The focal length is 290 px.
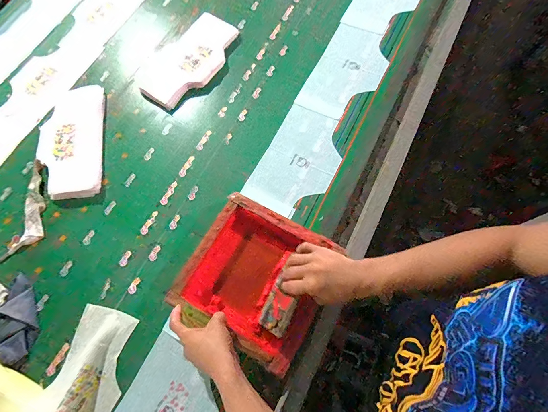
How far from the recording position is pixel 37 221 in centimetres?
65.0

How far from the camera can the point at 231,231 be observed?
59.9 cm

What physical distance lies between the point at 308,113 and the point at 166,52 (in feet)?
1.396

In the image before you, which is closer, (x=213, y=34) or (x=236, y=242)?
(x=236, y=242)

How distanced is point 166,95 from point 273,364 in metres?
0.647

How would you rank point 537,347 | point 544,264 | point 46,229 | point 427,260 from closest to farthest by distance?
point 537,347
point 544,264
point 427,260
point 46,229

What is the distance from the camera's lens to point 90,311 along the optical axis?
0.586m

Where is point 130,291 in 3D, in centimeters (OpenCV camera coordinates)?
(-29.2, 17.3, 59.3)

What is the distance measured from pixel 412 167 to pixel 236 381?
0.899 meters

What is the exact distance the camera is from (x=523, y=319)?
248 millimetres

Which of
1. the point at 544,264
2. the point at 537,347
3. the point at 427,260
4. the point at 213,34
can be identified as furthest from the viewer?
the point at 213,34

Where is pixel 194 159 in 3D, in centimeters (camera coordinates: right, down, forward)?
(-18.6, -10.8, 68.2)

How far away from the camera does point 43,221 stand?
0.649 metres

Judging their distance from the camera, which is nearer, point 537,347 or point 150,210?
point 537,347

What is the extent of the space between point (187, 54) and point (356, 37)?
44.0 centimetres

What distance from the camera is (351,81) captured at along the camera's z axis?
735 millimetres

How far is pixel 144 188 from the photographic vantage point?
67.4 cm

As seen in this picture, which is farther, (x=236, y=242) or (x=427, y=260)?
(x=236, y=242)

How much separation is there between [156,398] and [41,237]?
422mm

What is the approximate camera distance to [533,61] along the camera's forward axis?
789mm

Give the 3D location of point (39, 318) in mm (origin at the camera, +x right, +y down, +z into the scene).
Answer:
(-464, 222, 577)

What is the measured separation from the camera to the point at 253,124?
706 mm

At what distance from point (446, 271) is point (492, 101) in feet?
2.397
